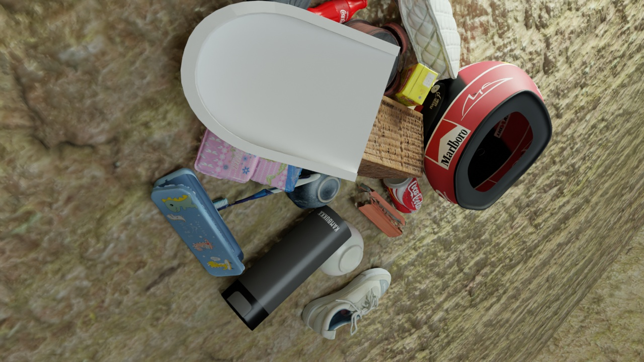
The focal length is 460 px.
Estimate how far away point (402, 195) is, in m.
0.932
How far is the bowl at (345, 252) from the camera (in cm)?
91.6
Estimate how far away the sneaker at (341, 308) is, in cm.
100.7
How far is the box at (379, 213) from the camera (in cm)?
96.1
